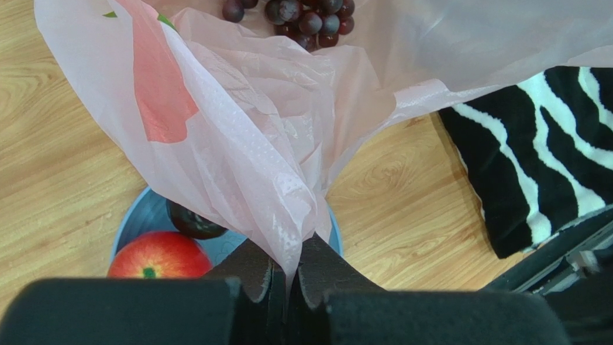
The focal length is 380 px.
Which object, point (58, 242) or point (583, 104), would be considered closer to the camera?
point (58, 242)

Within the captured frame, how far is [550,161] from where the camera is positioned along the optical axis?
42.9 cm

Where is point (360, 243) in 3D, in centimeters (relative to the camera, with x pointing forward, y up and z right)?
(39.1, -7.2, 5.4)

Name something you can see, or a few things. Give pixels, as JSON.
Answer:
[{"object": "pink plastic bag", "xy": [261, 124]}]

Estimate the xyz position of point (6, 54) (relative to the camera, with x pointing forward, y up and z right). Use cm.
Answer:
(30.0, 9.9, -25.2)

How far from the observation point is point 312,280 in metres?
0.077

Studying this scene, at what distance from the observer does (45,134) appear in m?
0.308

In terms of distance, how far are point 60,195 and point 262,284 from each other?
310 mm

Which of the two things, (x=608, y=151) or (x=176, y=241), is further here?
(x=608, y=151)

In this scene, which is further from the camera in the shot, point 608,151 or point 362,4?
point 608,151

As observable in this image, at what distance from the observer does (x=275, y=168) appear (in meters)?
0.106

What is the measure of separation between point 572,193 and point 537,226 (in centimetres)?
7.4

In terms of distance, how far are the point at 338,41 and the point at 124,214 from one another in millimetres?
253

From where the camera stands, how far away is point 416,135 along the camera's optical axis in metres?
0.414

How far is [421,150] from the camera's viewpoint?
0.415m

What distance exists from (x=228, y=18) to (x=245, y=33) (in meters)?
0.021

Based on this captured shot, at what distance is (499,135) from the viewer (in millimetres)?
400

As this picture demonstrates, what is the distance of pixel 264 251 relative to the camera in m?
0.095
